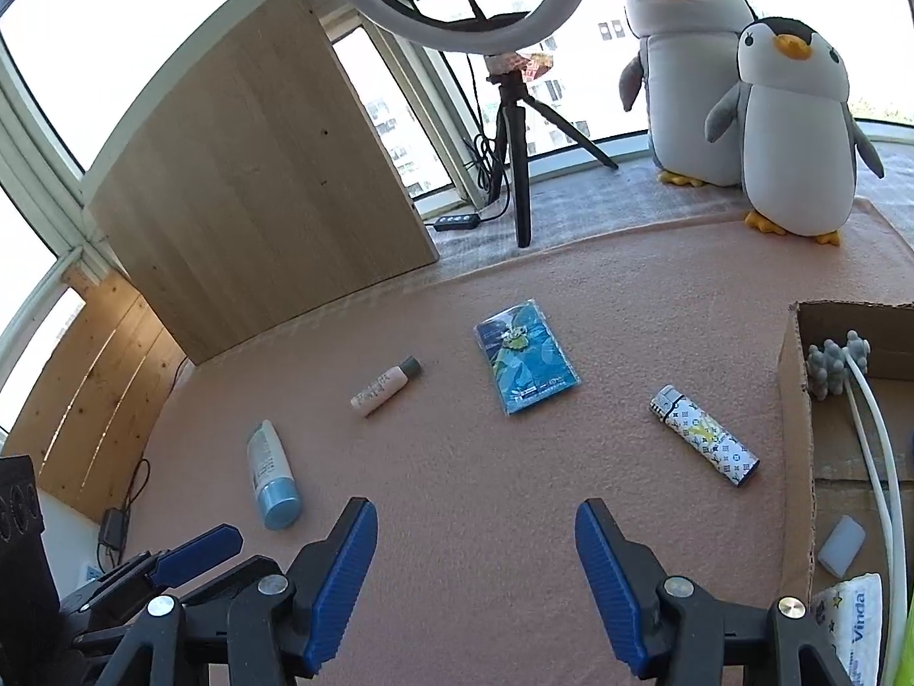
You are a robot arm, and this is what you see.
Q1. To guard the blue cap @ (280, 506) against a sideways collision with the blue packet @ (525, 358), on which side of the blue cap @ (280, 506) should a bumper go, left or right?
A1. Right.

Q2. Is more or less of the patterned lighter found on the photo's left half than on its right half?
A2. Less.

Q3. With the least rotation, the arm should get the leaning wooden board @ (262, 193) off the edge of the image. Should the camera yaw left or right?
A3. Right.

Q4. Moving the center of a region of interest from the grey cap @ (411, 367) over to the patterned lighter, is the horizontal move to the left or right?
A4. Right.

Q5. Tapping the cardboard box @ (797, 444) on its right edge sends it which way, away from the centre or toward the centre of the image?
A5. Toward the centre.

